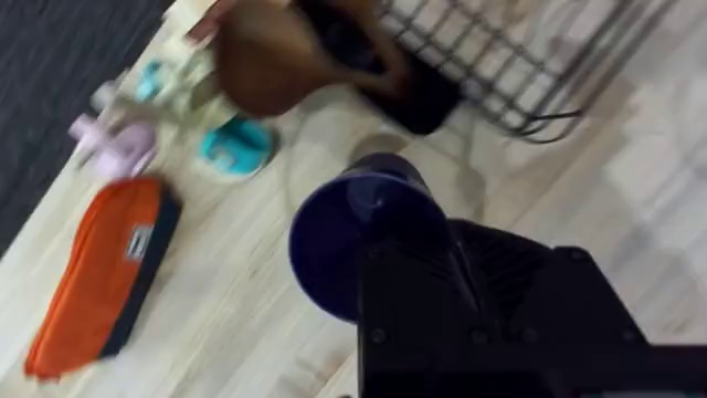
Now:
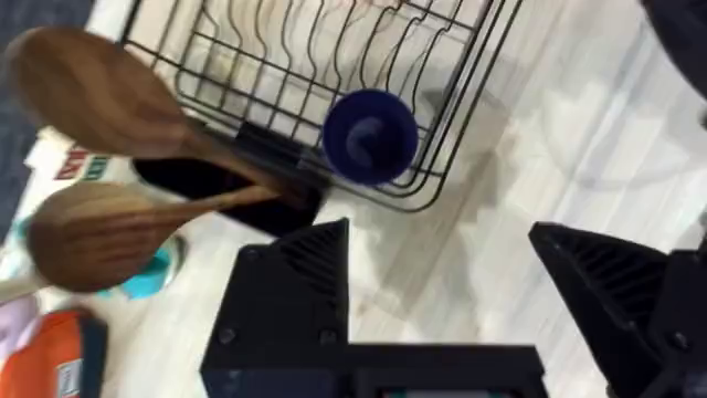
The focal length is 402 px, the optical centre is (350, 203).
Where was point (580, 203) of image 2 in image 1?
[688, 192]
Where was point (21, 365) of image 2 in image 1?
[107, 210]
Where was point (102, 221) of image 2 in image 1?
[262, 52]
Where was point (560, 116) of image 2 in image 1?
[693, 97]
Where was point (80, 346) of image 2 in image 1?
[154, 214]
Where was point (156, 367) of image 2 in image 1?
[218, 256]
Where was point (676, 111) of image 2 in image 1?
out of view
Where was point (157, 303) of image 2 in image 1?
[235, 193]
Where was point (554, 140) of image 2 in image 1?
[679, 121]
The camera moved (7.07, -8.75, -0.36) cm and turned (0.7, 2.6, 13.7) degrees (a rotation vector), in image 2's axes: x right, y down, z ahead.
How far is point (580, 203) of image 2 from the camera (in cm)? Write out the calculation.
Match in image 1: (688, 192)
Lens distortion: small
Without the rotation = (688, 192) rotated by (-0.7, -2.6, -13.7) degrees = (647, 122)
Shift in y = 122 − 203 = -81 px
Pixels from centre = 122 − 203 = -81 px
Depth = (focal length × move down − pixels from centre × move ahead) / shift = (402 × (-8.75) − (-81) × (-0.36)) / (-81) = (-3517.5 − 29.16) / (-81) = -3546.66 / (-81) = 43.8 cm
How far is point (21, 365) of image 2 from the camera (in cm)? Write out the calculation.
Match in image 1: (107, 210)
Lens distortion: small
Without the rotation = (107, 210) rotated by (-0.7, -2.6, -13.7) degrees = (91, 276)
Shift in y = 276 − 365 = -89 px
Pixels from centre = 276 − 203 = 73 px
Depth = (focal length × move down − pixels from centre × move ahead) / shift = (402 × (-8.75) − 73 × (-0.36)) / (-89) = (-3517.5 − (-26.28)) / (-89) = -3491.22 / (-89) = 39.2 cm
